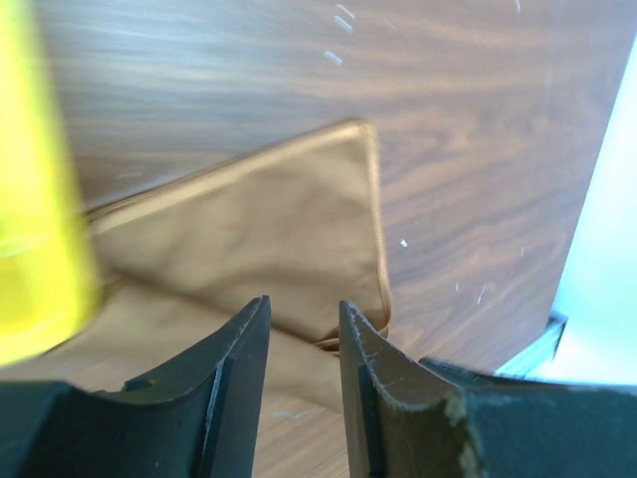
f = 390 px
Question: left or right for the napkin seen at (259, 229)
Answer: Left for the napkin seen at (259, 229).

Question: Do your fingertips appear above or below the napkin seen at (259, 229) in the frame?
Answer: In the frame, the fingertips are below the napkin seen at (259, 229).

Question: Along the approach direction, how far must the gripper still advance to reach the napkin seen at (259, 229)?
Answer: 0.089 meters.

